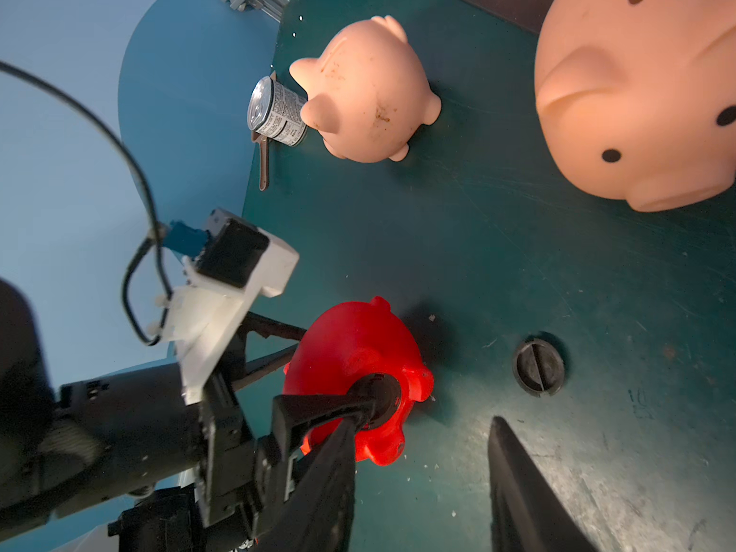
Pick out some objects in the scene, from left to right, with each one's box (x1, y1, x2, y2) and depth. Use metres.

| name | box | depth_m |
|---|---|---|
| metal can | [247, 77, 306, 146] | 0.460 |
| pink piggy bank | [290, 16, 441, 163] | 0.270 |

